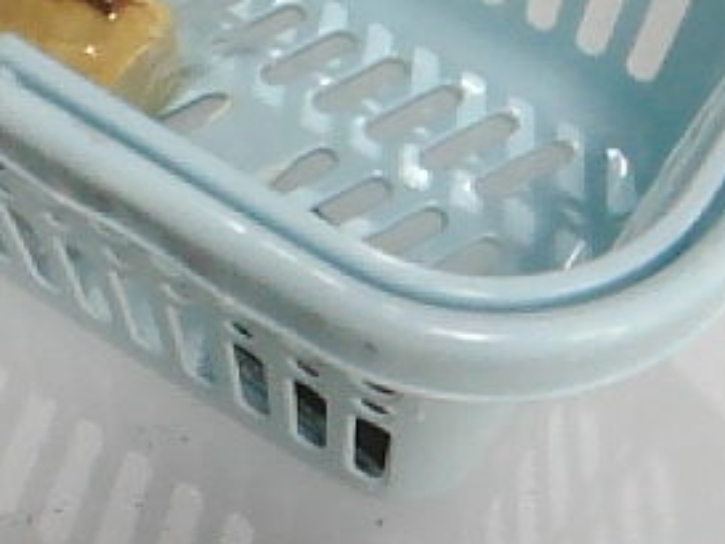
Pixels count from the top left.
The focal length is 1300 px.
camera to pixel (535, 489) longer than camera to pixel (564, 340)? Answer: Yes
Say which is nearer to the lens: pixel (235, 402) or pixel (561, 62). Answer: It looks like pixel (235, 402) is nearer.
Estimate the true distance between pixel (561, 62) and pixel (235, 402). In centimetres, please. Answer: The distance is about 16.9 centimeters.
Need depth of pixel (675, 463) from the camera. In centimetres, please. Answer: Roughly 41.4 centimeters from the viewpoint.
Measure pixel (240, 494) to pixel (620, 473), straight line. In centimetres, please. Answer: It's about 11.8 centimeters.
